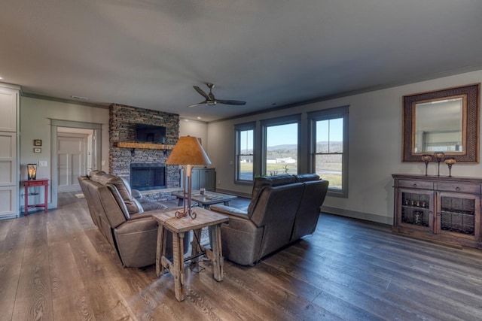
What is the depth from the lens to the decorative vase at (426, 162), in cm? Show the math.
Opposite edges: (426, 154), (426, 175)
Real size across the line of sight ≈ 36.4 cm
Size in pixels = 175 − 154 = 21 px
Focal length ≈ 220 px
Distance from the camera = focal length × real size ÷ size in pixels = 220 × 36.4 ÷ 21 = 381.3 cm
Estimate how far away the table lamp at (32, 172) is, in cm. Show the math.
Opposite edges: (32, 163), (32, 180)
Real size across the line of sight ≈ 36.7 cm
Size in pixels = 180 − 163 = 17 px
Distance from the camera = focal length × real size ÷ size in pixels = 220 × 36.7 ÷ 17 = 474.9 cm
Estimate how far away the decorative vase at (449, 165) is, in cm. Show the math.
Opposite edges: (450, 157), (450, 177)
Real size across the line of sight ≈ 30.4 cm
Size in pixels = 177 − 157 = 20 px
Distance from the camera = focal length × real size ÷ size in pixels = 220 × 30.4 ÷ 20 = 334.4 cm
